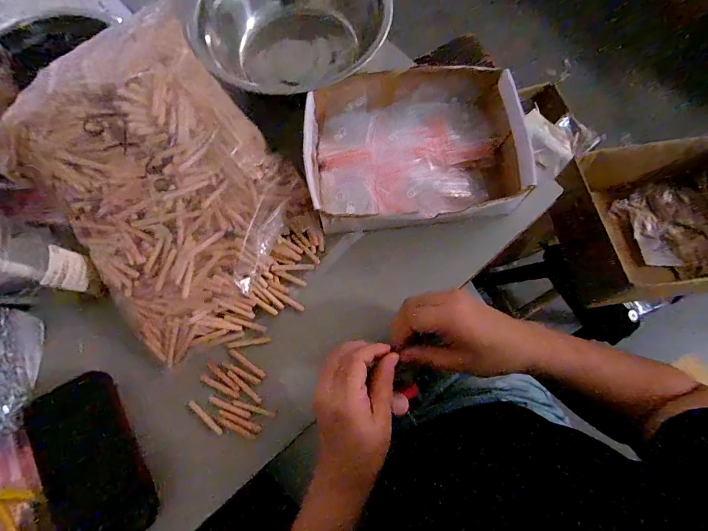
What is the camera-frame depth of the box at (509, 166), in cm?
42.0
